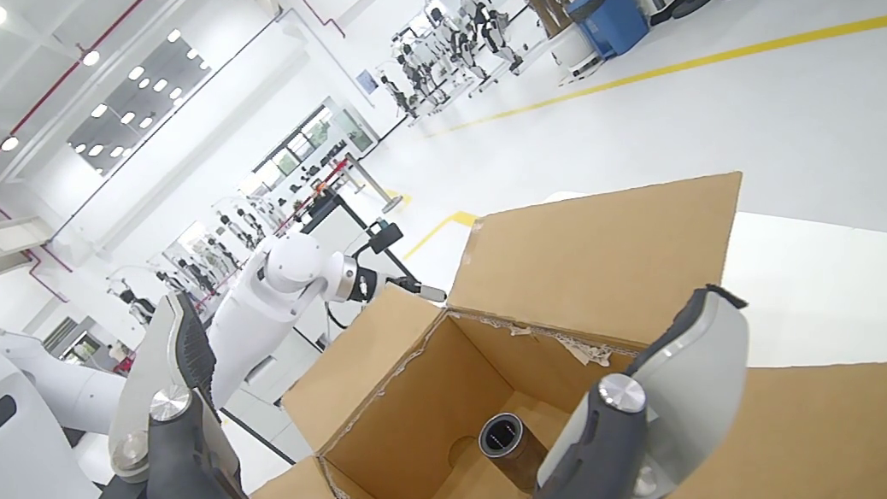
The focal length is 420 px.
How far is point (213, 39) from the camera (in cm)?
578.1
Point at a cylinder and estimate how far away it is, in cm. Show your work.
Position in the image: (514, 449)
Edges: (499, 468), (533, 434)
Size in pixels = sqrt((533 - 499)^2 + (468 - 434)^2) = 48 px
Real size ≈ 4.6 cm
Distance = focal length * real size / size in pixels = 420 * 4.6 / 48 = 40.2 cm
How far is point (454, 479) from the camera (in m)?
0.513
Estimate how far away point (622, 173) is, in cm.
204.3
